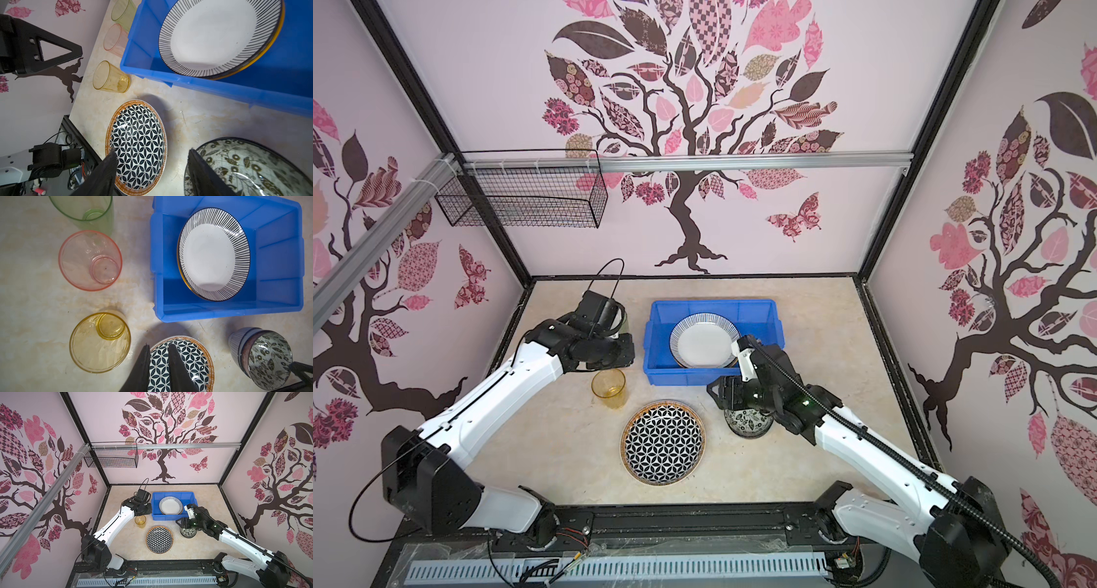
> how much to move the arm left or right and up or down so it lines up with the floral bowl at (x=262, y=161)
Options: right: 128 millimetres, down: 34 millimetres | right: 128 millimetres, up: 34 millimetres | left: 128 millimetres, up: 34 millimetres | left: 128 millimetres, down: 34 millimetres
right: 128 millimetres, down: 34 millimetres
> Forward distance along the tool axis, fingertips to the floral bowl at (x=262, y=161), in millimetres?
16 millimetres
